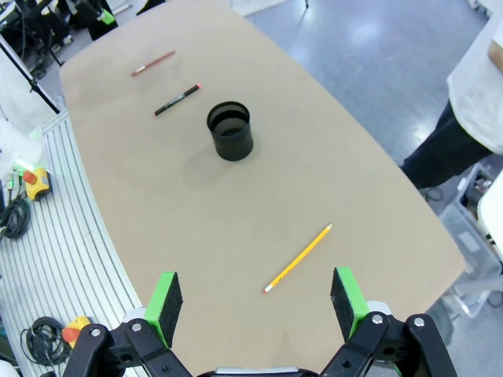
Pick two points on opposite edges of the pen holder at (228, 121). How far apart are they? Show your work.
Physical size ≈ 12.0 cm
Opposite edges: (222, 103), (241, 158)
Size in pixels = √((241 − 222)² + (158 − 103)²) = 58 px
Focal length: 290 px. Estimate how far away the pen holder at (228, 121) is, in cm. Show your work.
Distance = focal length × physical size / size in pixels = 290 × 12.0 / 58 = 60.0 cm
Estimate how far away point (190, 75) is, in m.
0.694
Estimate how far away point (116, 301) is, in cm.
64.4
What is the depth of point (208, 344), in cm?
47.6
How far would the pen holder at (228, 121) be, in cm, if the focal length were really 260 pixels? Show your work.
Distance = focal length × physical size / size in pixels = 260 × 12.0 / 58 = 53.8 cm
